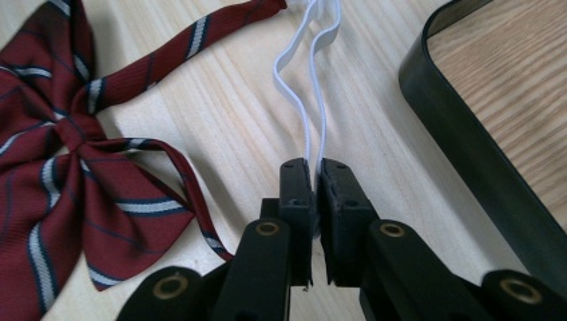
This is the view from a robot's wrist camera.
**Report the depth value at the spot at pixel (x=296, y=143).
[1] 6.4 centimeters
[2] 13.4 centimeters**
2

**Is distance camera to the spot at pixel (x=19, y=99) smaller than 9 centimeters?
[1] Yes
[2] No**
2

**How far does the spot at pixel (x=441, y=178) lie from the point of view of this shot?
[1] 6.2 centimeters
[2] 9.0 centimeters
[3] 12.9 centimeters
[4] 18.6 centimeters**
3

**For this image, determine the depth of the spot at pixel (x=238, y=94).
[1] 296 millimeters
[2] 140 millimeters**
2

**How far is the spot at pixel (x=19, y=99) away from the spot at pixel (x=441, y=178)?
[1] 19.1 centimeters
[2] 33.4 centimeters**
1

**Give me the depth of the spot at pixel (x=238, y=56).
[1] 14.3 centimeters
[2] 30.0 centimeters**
1

